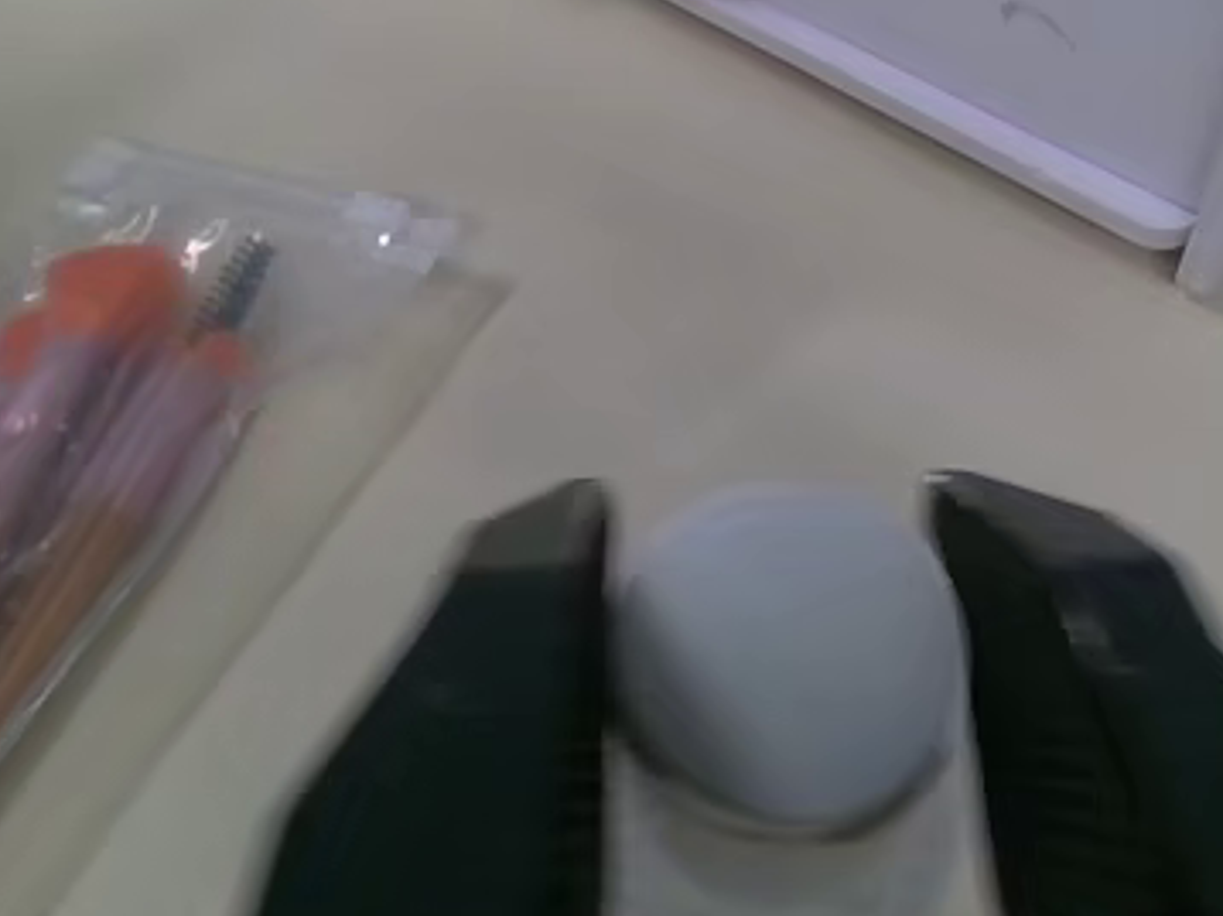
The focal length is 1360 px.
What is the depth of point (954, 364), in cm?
22.1
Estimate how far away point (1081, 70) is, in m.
0.216
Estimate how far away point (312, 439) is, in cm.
22.2
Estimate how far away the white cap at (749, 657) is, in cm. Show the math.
Real span ≈ 2.1 cm
Opposite edges: (620, 657), (965, 657)
Span in the image = 965 - 620 = 345 px
Distance from the camera = focal length * real span / span in the image = 1360 * 2.1 / 345 = 8.3 cm
